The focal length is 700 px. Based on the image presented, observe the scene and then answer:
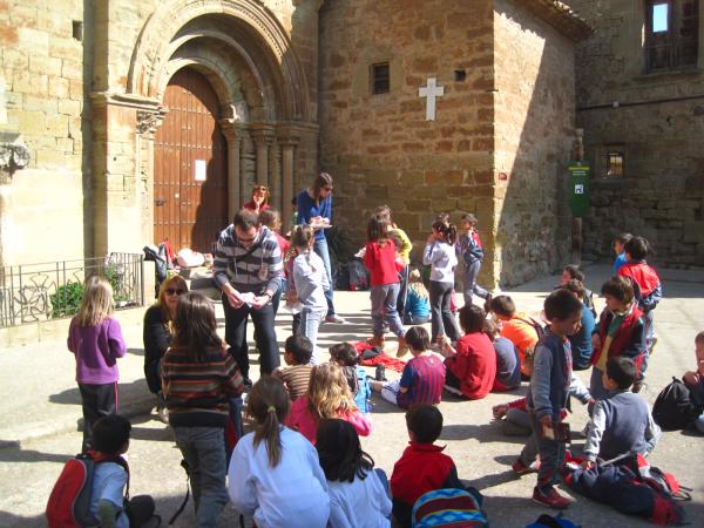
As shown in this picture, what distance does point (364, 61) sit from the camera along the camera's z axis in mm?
12320

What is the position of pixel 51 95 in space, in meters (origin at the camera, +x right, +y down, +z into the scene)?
(-3.86, -2.16, 8.95)

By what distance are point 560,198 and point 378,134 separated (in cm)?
406

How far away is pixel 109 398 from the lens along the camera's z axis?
174 inches

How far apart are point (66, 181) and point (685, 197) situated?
481 inches

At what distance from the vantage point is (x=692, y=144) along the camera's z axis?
47.8 ft

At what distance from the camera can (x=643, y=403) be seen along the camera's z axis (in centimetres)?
426

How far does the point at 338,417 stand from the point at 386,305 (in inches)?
121

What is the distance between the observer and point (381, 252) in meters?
7.02

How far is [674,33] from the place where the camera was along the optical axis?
1496cm

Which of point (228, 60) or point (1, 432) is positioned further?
point (228, 60)

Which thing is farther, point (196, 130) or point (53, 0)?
point (196, 130)

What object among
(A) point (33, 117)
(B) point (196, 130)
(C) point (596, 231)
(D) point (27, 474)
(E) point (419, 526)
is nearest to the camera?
(E) point (419, 526)

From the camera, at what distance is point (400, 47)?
38.7ft

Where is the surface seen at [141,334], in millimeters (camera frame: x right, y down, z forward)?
(-2342, 789, 7762)

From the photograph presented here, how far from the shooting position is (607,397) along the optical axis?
4.71 metres

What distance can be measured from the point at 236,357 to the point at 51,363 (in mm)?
2234

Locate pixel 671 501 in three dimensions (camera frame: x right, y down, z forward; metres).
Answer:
(1.73, 1.28, 3.78)

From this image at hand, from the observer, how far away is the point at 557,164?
13711 millimetres

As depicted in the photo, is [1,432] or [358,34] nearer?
[1,432]

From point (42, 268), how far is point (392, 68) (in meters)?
6.48

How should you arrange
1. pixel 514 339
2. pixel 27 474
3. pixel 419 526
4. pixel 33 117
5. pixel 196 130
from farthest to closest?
1. pixel 196 130
2. pixel 33 117
3. pixel 514 339
4. pixel 27 474
5. pixel 419 526

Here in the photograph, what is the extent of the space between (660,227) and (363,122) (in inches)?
288
